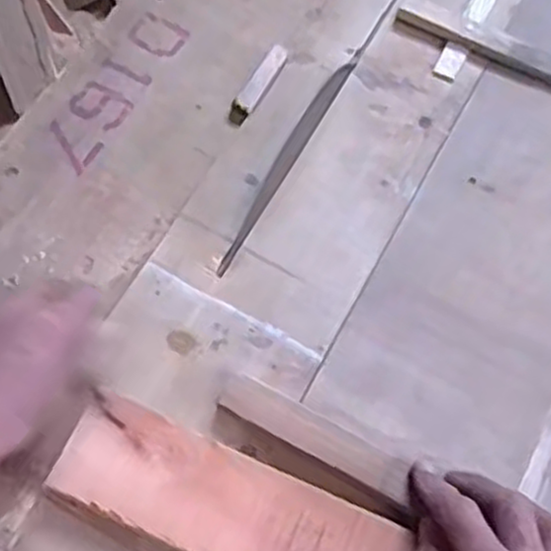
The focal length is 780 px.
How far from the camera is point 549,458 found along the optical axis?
55.4cm

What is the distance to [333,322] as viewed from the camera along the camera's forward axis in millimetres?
587

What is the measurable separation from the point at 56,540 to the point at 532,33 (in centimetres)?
57.6

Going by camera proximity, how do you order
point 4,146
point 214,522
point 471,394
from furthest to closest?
point 4,146 → point 471,394 → point 214,522

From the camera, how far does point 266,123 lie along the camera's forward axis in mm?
658

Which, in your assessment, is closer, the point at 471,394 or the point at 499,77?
the point at 471,394

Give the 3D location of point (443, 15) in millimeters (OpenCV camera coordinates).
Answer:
(152, -237, 716)

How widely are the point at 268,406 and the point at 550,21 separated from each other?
1.456 feet

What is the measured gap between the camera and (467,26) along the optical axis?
2.319ft

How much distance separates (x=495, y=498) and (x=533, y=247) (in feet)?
0.718

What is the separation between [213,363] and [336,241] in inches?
5.51

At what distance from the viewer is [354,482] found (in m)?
0.524

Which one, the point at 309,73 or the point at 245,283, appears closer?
the point at 245,283

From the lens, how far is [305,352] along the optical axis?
57.5 centimetres

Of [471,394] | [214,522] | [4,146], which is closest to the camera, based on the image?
[214,522]

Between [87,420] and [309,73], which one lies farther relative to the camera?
[309,73]

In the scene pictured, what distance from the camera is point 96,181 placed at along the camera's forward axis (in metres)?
0.643

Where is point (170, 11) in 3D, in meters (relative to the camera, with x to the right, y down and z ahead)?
(-0.097, -0.244, 0.716)

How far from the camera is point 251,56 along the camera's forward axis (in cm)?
69.2

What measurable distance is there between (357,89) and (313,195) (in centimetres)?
11.2

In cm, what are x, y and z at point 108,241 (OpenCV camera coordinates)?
(-13.4, -2.7, 61.7)

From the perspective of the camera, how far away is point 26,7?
1.471 m

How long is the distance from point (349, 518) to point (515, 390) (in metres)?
0.161
